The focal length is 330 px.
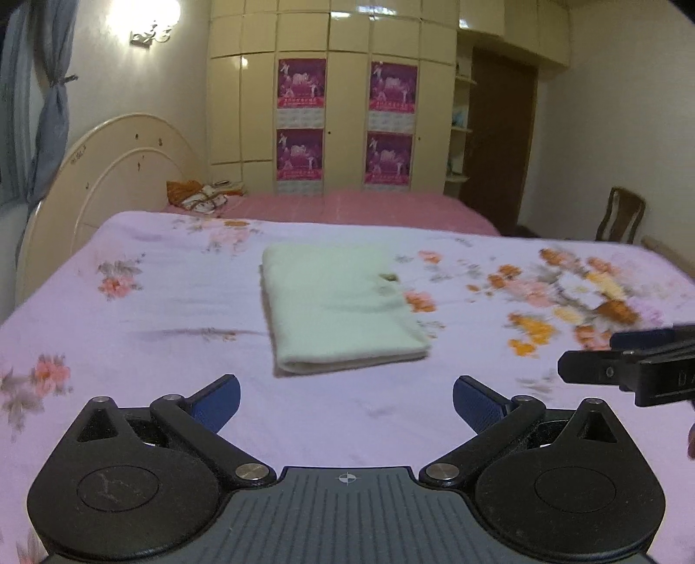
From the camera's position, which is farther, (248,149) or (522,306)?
(248,149)

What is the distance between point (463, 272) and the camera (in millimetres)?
564

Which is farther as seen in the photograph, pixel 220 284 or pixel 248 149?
pixel 248 149

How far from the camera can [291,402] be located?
0.300 meters

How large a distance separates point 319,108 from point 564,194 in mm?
2493

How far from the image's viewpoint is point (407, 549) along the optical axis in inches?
1.62

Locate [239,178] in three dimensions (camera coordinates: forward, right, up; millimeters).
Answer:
(2462, -860, 1013)

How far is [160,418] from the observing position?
0.078 metres

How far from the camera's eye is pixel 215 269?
50.1cm

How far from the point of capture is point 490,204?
10.494 ft

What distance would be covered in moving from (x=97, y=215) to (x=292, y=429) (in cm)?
128.9

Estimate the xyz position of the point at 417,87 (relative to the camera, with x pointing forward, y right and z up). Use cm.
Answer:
(216.7, 59.2, 172.3)

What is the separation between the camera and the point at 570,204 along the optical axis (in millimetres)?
2547

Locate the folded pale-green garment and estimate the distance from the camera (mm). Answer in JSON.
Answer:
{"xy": [339, 312], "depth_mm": 403}

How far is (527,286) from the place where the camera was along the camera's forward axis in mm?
537

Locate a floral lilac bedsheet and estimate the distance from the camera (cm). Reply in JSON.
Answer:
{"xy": [152, 312], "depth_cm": 39.6}

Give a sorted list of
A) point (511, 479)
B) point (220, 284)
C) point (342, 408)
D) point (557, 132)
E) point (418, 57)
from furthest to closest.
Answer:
point (557, 132) > point (418, 57) > point (220, 284) > point (342, 408) > point (511, 479)

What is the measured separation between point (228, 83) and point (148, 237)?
2.215 m

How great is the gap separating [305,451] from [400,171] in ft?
8.740
